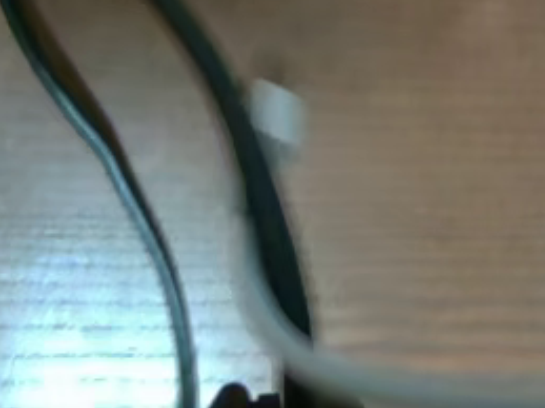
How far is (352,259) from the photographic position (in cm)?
20.1

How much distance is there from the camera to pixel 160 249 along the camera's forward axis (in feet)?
0.609

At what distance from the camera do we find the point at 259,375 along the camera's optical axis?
20.4 centimetres

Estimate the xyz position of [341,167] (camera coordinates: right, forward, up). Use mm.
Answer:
(20, 192, 10)

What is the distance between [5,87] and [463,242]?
0.137m

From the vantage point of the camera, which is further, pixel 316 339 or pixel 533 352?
pixel 533 352

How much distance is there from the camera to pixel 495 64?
0.195 m

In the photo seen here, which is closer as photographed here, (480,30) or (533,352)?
(480,30)

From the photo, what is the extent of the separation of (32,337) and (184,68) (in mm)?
82

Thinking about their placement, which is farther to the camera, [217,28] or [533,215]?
[533,215]

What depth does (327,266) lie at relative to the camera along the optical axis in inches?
7.85

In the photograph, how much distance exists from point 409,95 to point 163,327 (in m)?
0.094

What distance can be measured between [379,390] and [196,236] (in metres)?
0.079

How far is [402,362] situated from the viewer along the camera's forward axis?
0.707 feet

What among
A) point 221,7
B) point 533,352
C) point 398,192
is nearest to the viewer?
point 221,7

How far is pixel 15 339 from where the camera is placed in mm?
183

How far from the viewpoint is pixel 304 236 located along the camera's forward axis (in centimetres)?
19.5

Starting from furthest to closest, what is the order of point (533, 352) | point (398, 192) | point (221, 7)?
point (533, 352) > point (398, 192) > point (221, 7)

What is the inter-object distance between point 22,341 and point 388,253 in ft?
0.344

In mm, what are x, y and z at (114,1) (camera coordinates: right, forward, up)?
(-38, 165, 49)

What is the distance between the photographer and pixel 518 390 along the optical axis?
230 millimetres

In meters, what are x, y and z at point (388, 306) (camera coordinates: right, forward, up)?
(0.035, 0.208, -0.031)

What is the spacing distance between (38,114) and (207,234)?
0.175 feet
